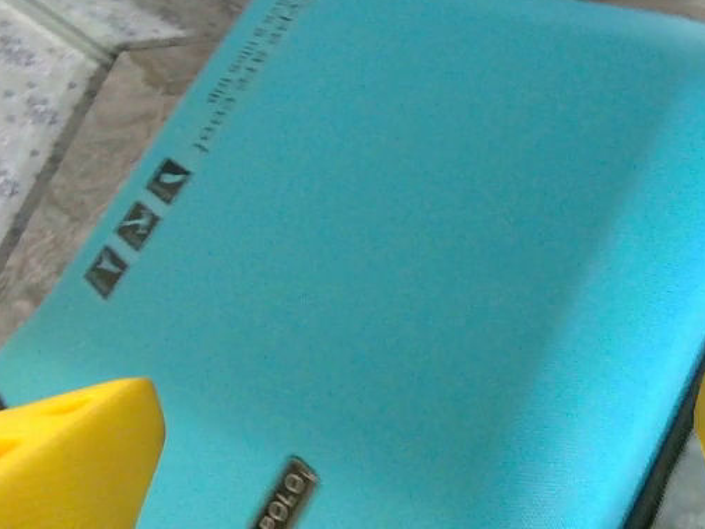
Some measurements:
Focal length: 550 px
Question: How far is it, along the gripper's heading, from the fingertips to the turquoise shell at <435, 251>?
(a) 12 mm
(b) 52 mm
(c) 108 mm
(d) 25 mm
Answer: c

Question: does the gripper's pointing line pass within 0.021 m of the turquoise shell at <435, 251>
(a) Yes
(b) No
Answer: b

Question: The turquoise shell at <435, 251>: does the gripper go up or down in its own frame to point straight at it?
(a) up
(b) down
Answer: b

